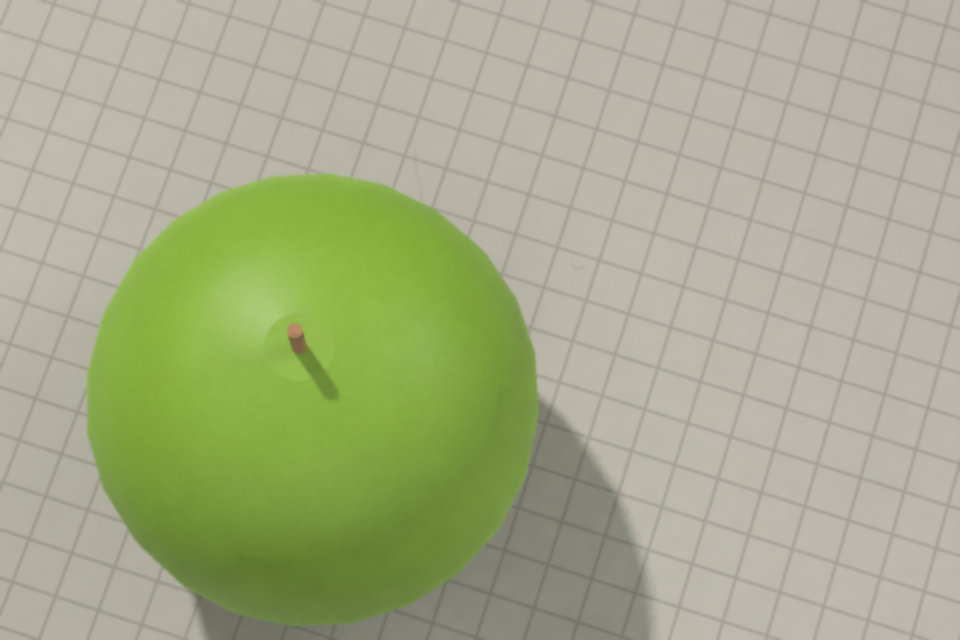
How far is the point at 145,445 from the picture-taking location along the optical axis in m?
0.38

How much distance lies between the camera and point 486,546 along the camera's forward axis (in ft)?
1.43

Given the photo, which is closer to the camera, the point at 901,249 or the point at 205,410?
the point at 205,410

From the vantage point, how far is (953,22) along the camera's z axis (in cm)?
46.3

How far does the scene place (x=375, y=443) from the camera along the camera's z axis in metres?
0.37

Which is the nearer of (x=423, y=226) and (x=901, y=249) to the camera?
(x=423, y=226)

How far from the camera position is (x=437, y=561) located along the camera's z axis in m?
0.39

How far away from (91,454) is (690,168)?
0.13 m

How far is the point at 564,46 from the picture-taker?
1.514 ft

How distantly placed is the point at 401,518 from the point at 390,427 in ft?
0.05

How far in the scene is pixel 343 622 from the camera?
397 millimetres

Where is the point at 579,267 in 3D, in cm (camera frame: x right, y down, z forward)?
(2.0, -1.0, 44.9)

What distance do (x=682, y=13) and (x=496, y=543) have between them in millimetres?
116

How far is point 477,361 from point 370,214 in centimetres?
3.1

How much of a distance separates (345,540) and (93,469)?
8.5cm

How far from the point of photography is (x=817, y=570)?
433mm

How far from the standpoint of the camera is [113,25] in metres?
0.46

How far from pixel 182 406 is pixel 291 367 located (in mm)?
19

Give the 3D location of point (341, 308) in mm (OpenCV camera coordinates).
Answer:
(-23, -2, 371)

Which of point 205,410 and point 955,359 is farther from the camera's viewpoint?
point 955,359

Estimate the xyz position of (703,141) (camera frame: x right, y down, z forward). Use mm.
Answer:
(45, -36, 456)
